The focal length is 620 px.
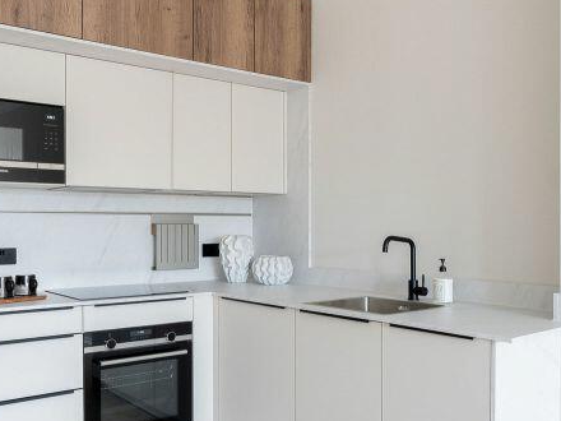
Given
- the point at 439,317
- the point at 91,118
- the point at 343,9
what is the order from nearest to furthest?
1. the point at 439,317
2. the point at 91,118
3. the point at 343,9

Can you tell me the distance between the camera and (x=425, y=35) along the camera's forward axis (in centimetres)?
314

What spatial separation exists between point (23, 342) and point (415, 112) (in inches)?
84.4

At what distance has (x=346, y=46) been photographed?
3567 millimetres

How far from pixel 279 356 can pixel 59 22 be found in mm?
1816

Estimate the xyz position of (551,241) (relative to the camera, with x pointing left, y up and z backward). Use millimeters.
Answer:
(-1106, -134, -2606)

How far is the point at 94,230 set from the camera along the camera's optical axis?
3.36 m

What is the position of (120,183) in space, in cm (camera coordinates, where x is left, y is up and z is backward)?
(82, 13, -311)

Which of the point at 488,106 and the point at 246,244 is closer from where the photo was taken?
the point at 488,106

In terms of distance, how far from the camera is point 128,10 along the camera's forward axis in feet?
9.86

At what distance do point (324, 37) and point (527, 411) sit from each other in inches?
94.4

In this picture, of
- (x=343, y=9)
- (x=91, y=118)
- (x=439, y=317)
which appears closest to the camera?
(x=439, y=317)

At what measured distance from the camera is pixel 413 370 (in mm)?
2255

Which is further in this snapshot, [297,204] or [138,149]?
[297,204]

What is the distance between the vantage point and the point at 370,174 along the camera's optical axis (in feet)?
11.1

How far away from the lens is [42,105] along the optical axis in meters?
2.81

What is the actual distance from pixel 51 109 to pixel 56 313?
3.07 ft

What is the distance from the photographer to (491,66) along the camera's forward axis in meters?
2.84

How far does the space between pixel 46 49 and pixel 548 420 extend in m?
2.65

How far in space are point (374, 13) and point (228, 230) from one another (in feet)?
5.10

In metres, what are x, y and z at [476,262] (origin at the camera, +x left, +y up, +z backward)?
(-0.89, -0.24, -2.87)

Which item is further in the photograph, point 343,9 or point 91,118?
point 343,9

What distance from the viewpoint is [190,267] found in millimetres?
3728
